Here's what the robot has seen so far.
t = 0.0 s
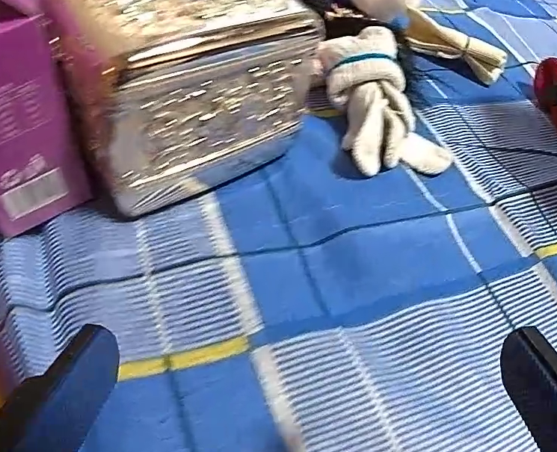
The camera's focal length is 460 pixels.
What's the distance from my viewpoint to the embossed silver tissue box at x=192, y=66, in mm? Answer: 190 millimeters
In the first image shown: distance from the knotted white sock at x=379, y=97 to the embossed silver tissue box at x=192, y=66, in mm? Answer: 142 millimeters
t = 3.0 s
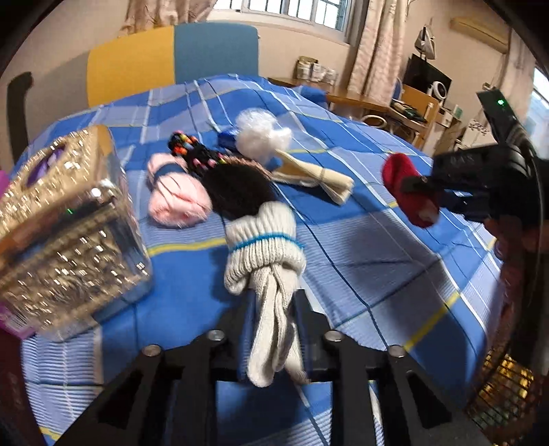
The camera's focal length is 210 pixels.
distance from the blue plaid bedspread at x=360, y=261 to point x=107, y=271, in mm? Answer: 205 millimeters
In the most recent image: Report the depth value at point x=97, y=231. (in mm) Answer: 81 millimeters
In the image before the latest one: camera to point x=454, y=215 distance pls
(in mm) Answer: 270 millimeters
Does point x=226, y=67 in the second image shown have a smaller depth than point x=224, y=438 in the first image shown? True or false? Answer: false
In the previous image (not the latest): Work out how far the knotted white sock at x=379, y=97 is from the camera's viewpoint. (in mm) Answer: 286 millimeters
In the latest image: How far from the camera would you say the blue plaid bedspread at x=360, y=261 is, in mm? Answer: 189 millimeters
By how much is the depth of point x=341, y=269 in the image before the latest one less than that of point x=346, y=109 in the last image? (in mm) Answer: 621 millimeters
